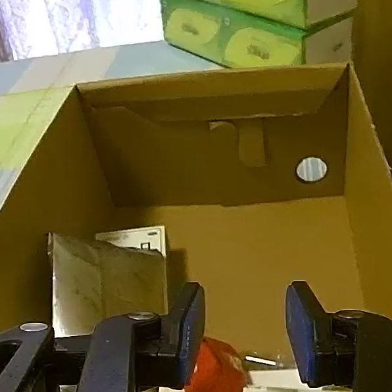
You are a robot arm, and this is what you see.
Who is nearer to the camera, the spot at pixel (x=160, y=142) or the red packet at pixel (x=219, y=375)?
red packet at pixel (x=219, y=375)
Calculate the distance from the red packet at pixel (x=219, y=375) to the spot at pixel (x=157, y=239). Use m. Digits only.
0.135
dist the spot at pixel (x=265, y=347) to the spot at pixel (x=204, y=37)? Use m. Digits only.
0.411
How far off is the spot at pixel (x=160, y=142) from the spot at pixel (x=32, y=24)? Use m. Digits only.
1.321
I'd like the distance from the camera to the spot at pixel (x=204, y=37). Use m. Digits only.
0.597
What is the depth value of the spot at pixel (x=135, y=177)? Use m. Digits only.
0.409
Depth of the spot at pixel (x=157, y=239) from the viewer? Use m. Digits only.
0.359
